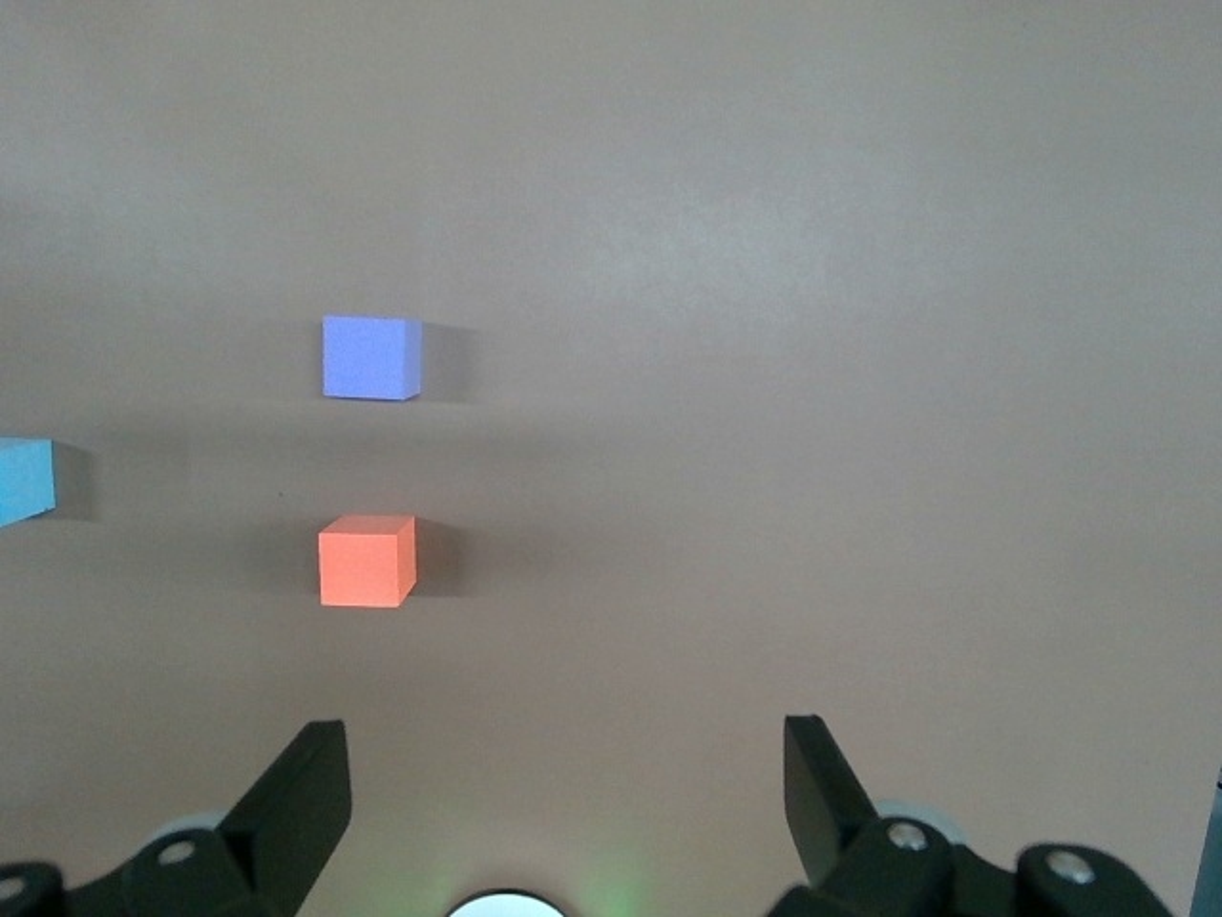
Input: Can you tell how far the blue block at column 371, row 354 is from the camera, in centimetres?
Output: around 55.2 centimetres
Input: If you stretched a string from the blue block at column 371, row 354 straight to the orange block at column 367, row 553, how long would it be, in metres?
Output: around 0.155 metres
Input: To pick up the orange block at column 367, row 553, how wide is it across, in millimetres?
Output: around 75 millimetres
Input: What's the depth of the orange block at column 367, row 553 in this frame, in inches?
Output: around 22.8 inches
